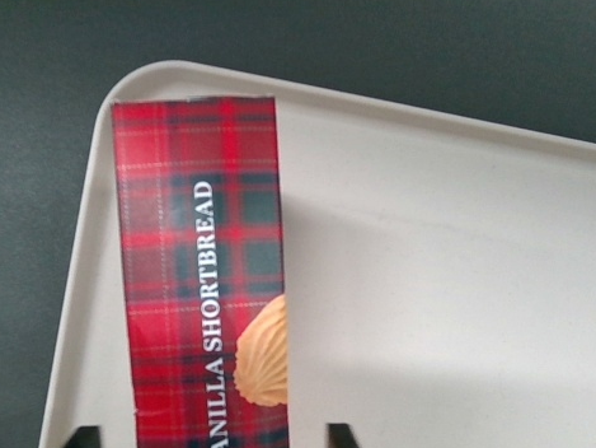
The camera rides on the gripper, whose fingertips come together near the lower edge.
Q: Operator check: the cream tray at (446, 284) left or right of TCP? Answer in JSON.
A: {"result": "right"}
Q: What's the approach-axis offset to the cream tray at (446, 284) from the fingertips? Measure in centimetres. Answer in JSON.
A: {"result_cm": 7.3}
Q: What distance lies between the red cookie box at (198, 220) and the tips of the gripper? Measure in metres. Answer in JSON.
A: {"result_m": 0.080}
